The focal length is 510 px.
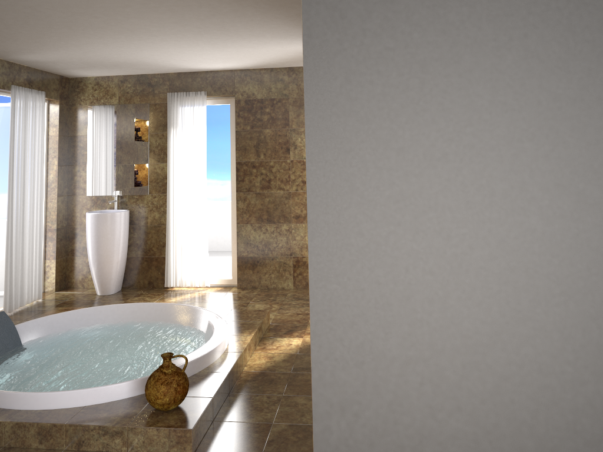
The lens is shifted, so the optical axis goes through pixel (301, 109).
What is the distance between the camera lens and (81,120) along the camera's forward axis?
615cm

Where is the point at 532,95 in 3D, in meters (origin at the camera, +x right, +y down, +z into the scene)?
(0.84, -0.05, 1.85)

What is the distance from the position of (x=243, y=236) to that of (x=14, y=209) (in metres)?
2.36

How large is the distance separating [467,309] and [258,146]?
4192 mm

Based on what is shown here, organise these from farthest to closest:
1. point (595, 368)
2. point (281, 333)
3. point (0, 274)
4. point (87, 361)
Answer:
point (0, 274) → point (281, 333) → point (87, 361) → point (595, 368)

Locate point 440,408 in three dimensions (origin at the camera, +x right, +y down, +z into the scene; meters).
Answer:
(0.49, 1.05, 1.79)

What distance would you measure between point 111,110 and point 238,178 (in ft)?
5.76

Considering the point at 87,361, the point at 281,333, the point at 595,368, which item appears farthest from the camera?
the point at 281,333

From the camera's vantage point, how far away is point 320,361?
6.07 feet

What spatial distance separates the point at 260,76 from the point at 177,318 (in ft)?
9.03

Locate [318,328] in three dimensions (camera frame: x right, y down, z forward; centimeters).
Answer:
(6, 80, 186)

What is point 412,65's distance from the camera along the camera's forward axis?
6.28ft

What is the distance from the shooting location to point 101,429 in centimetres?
255

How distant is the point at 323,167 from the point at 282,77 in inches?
158

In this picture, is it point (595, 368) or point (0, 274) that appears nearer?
point (595, 368)

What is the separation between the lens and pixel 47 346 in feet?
12.5

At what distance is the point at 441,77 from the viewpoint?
189 cm

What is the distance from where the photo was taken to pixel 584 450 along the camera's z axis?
171 cm

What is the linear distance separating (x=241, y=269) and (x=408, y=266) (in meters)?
4.22

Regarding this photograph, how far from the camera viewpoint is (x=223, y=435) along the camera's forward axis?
2657mm

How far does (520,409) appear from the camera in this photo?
1753 mm

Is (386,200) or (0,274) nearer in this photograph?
(386,200)

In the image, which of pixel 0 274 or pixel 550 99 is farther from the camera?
pixel 0 274
